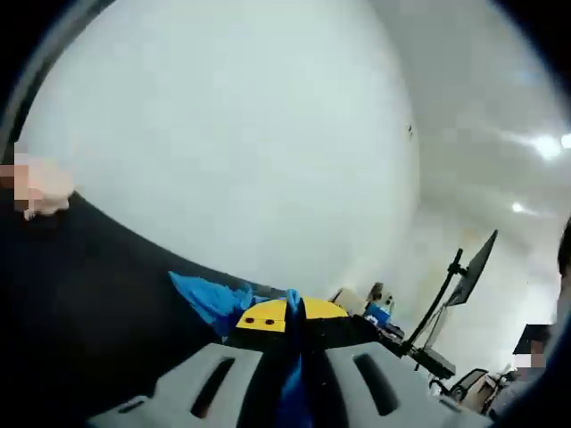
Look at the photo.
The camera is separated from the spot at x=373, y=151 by 983 millimetres.
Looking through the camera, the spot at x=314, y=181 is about 773 millimetres away.
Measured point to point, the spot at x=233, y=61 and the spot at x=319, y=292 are 1287 millimetres apart.
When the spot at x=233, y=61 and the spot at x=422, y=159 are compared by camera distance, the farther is the spot at x=422, y=159.
